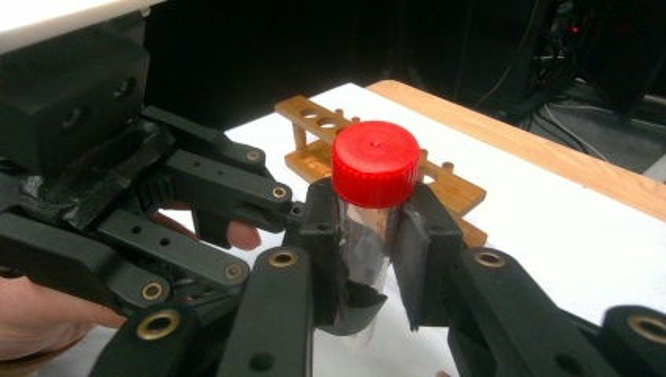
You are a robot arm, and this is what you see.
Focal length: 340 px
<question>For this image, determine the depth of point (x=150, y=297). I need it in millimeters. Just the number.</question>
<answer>93</answer>
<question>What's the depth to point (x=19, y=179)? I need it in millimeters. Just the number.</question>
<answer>104</answer>
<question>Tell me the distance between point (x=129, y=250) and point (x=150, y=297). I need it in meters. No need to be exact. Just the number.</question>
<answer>0.02</answer>
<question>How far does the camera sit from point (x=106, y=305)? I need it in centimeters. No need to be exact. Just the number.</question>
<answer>11</answer>
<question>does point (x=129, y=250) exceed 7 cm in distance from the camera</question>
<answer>Yep.</answer>
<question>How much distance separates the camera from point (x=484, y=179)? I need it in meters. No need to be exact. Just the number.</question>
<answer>0.39</answer>
